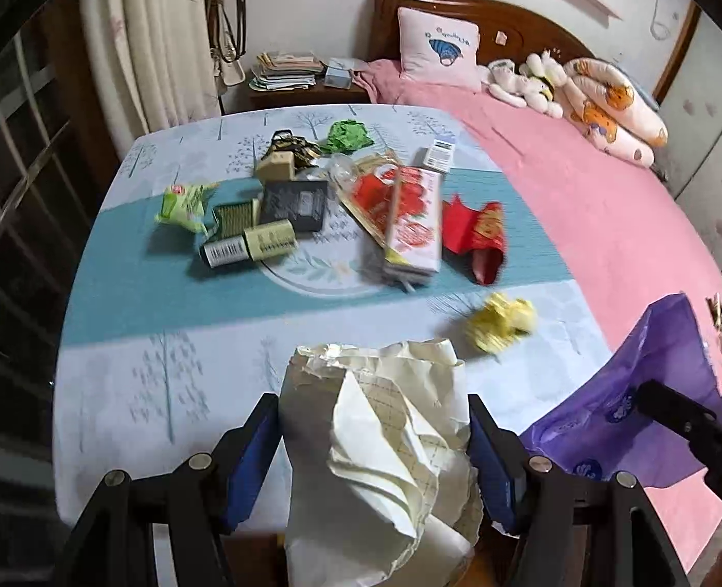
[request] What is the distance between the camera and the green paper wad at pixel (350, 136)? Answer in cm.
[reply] 41.8 cm
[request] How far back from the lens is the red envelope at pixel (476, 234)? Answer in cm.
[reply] 34.9 cm
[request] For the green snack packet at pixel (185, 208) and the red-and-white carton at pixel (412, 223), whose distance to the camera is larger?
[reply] the red-and-white carton
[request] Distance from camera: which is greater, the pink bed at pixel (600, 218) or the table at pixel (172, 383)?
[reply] the pink bed
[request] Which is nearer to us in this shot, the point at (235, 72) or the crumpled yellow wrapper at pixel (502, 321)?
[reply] the crumpled yellow wrapper at pixel (502, 321)
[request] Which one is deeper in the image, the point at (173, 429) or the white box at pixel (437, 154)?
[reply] the white box at pixel (437, 154)
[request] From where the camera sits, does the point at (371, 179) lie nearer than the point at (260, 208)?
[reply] no
